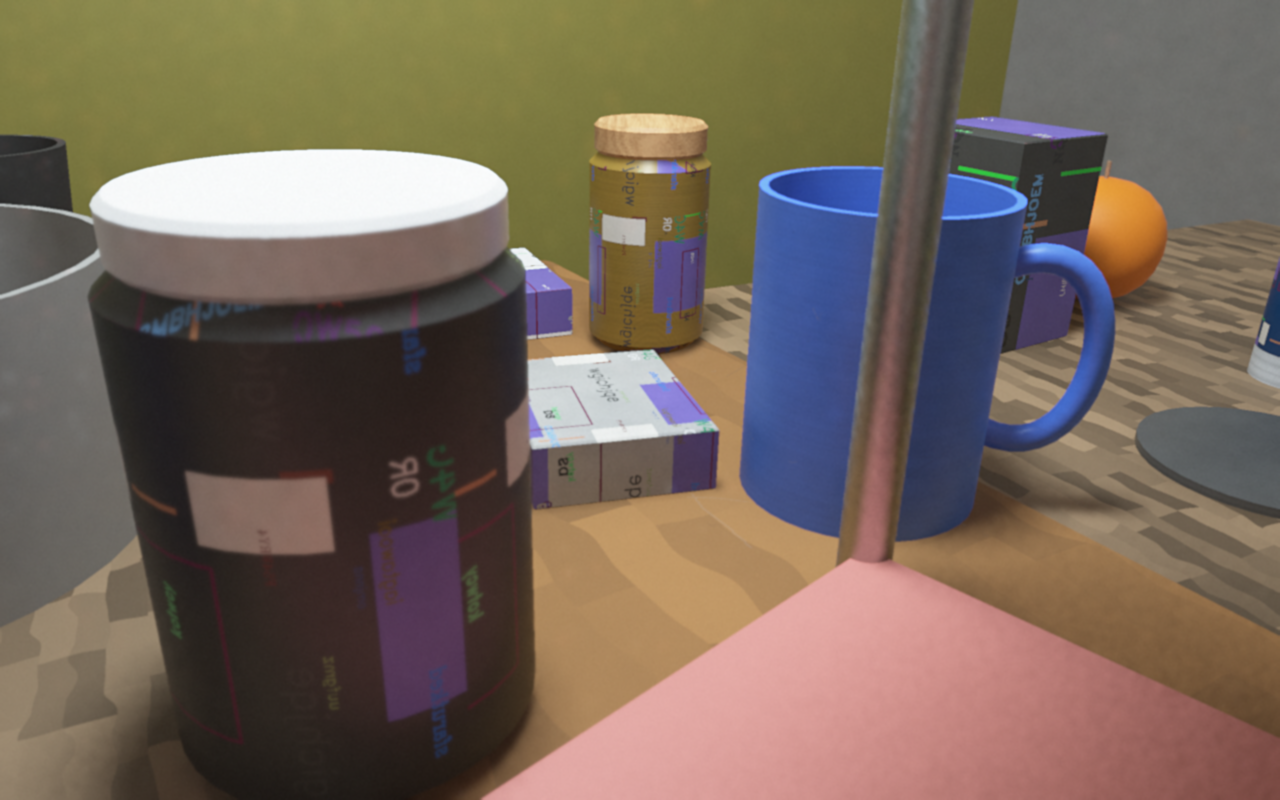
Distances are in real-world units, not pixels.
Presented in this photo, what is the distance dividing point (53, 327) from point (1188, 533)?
37.9 centimetres

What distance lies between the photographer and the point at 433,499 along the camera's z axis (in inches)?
7.79

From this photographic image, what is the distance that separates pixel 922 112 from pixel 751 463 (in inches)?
6.03

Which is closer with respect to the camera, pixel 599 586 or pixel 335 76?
pixel 599 586

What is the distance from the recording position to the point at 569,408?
14.75 inches

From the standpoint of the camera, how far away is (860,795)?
0.212m

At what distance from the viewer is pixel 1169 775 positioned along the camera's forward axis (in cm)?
21.9

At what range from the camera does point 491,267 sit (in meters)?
0.204

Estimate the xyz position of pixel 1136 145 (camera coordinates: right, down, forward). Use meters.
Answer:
(1.514, -0.776, 2.978)

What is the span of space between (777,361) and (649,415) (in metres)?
0.060

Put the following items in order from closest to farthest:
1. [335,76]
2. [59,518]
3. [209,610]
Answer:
1. [209,610]
2. [59,518]
3. [335,76]

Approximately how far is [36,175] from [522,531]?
29.5 cm

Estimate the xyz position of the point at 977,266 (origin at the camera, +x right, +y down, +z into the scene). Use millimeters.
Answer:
(105, -42, 305)

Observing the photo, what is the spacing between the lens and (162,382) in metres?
0.180

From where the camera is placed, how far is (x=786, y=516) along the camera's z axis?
34.9 cm

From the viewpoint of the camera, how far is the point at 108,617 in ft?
0.955

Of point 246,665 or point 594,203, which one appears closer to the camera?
point 246,665

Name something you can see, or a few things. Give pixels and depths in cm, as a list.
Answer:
- jar (648, 231): 47.2 cm
